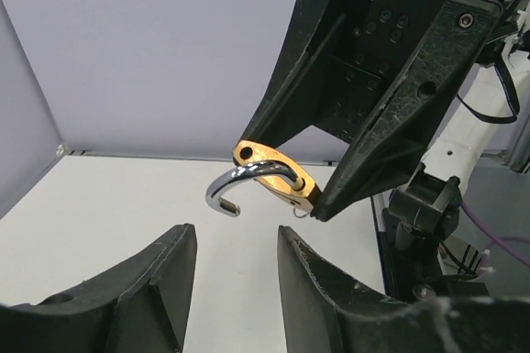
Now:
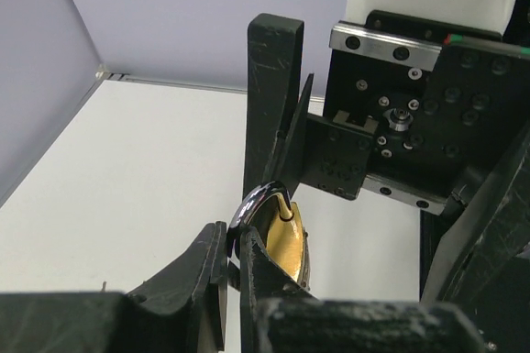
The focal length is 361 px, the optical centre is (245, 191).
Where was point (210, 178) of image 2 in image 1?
hidden
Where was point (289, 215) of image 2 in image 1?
moved
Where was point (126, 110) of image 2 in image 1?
[87, 180]
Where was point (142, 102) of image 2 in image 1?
[104, 172]
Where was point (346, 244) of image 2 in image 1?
hidden
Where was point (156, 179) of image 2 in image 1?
[117, 240]
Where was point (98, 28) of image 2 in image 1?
[62, 108]
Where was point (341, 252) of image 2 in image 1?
hidden
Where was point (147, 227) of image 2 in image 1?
hidden
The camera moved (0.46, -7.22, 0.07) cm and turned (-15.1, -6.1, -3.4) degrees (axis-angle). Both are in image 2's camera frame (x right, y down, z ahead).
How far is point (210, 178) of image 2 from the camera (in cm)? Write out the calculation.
In image 1: hidden, so can't triangulate
Estimated depth: about 63.2 cm
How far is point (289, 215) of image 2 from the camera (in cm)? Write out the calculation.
In image 1: it moved, so can't triangulate
Estimated depth: about 17.4 cm
